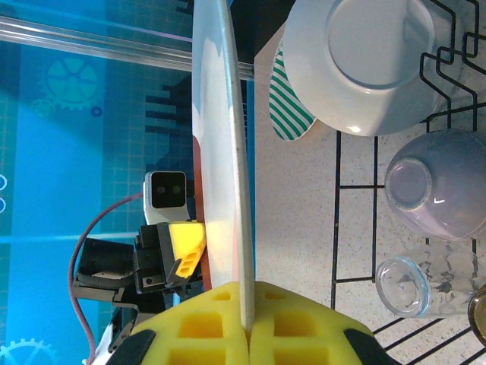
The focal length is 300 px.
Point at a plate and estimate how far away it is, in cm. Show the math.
Pixel: (353, 71)
Edge pixels: (285, 68), (419, 68)
Size in pixels = 419 - 285 = 134 px
Real size ~ 13.9 cm
Distance from the camera = focal length * real size / size in pixels = 300 * 13.9 / 134 = 31.1 cm
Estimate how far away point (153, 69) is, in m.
0.845
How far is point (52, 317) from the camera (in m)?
0.711
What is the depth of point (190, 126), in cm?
87.5
